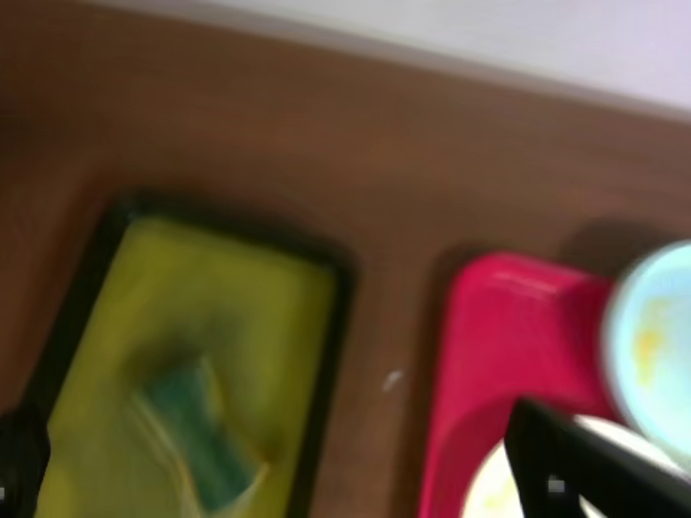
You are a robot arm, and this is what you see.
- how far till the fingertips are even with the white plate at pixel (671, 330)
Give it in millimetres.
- 239 mm.
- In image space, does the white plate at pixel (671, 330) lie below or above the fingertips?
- Above.
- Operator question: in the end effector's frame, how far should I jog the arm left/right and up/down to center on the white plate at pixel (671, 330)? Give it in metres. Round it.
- Right 0.31 m and down 0.14 m.
